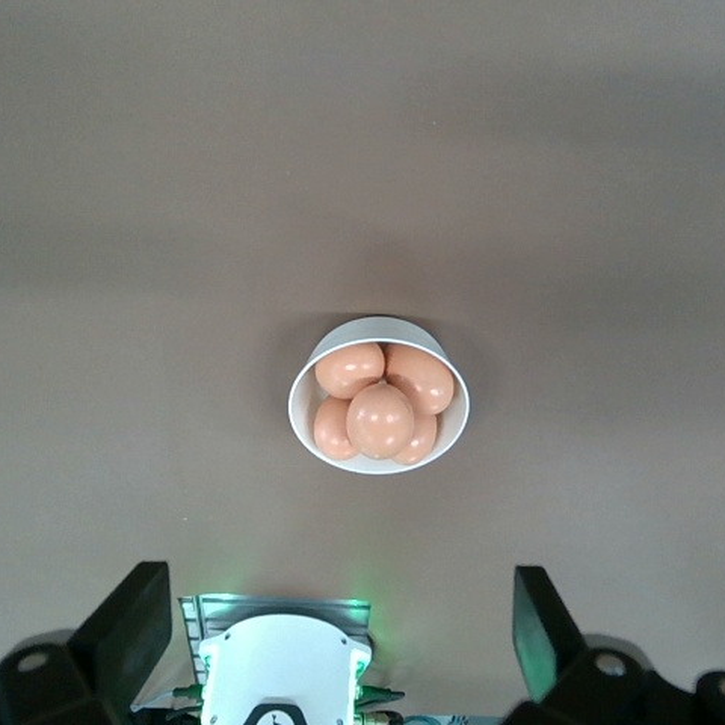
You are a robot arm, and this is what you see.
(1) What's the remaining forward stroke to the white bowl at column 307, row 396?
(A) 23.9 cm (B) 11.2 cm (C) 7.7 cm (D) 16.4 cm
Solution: (A)
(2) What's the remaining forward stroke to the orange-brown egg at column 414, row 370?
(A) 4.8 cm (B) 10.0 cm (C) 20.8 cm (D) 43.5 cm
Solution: (C)
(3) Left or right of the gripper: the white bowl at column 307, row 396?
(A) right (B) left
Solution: (B)
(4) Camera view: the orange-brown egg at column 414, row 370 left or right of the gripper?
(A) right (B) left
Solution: (A)
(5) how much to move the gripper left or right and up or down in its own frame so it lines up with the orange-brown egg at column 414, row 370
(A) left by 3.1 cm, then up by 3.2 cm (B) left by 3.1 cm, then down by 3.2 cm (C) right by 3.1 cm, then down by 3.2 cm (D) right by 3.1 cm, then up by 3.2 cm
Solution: (D)
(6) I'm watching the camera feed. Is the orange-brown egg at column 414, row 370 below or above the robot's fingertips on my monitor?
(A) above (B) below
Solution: (A)
